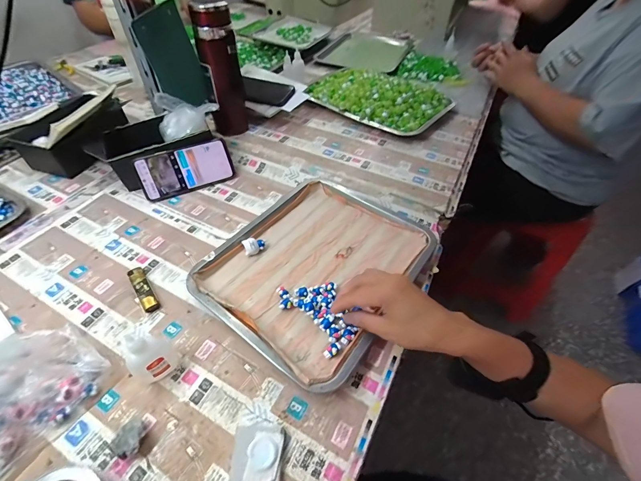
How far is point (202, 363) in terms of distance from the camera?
37.7 cm

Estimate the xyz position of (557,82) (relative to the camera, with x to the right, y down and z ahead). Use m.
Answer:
(0.485, -0.324, 0.633)

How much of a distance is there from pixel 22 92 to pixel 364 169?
2.609 feet

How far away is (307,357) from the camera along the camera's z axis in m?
0.380

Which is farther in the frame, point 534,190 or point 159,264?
point 534,190

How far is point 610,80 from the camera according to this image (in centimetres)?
53.0

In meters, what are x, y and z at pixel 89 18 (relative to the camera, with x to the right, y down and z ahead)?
(-0.747, -0.717, 1.001)

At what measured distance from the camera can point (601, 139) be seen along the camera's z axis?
57.9 cm

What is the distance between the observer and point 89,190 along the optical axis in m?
0.575

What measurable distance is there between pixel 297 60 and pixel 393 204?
0.518m

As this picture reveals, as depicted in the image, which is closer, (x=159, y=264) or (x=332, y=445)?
(x=332, y=445)

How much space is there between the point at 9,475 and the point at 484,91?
1.032 metres

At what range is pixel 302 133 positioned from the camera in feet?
2.239

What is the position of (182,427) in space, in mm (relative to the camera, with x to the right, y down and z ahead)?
(-148, 201, 332)

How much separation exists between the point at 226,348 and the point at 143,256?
21.3cm

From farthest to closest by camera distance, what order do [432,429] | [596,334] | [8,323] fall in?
[596,334] > [432,429] > [8,323]

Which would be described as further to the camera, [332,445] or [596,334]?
[596,334]

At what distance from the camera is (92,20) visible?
100.2 centimetres

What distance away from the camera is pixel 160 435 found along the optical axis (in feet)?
1.073

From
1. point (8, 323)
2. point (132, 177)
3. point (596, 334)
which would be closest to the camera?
point (8, 323)

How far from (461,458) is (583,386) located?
0.757 m

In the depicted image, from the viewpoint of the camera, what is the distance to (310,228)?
0.521 meters

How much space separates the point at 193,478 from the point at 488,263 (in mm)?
1190
